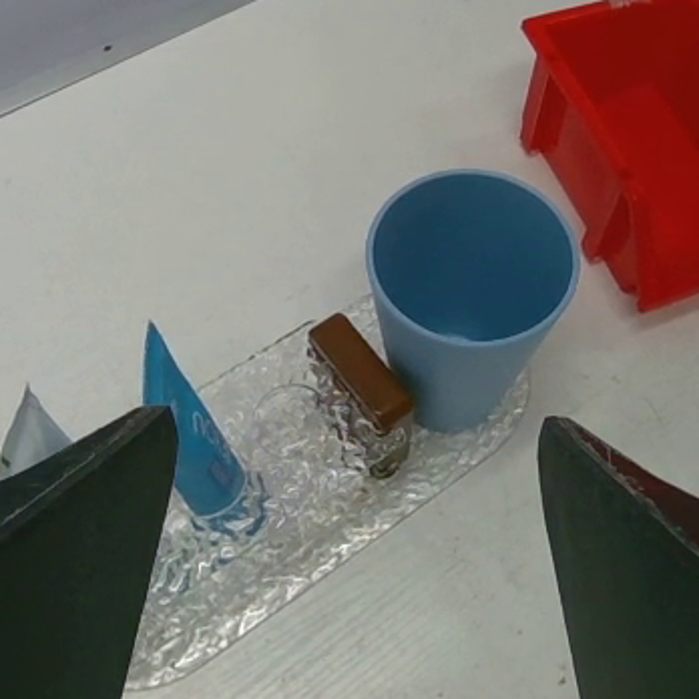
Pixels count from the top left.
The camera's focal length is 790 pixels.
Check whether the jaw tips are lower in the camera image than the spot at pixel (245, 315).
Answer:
Yes.
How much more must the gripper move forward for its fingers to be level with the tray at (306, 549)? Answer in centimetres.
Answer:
8.7 cm.
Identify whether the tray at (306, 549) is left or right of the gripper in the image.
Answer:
Left.
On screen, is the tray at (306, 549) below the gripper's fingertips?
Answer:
Yes.
